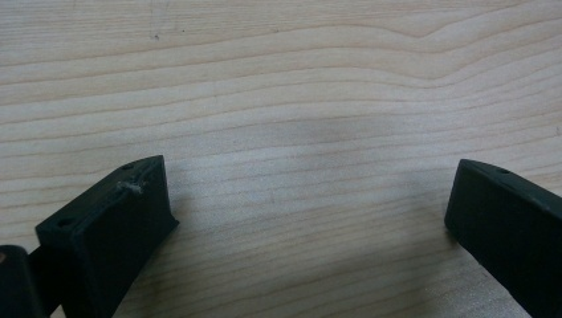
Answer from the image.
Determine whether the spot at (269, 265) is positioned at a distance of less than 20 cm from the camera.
yes
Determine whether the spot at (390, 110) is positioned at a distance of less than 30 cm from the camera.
yes
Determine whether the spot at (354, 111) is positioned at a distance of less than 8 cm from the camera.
no
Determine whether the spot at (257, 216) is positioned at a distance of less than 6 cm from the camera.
no
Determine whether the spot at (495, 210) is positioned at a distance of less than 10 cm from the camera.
yes
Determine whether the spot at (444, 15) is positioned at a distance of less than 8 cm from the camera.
no
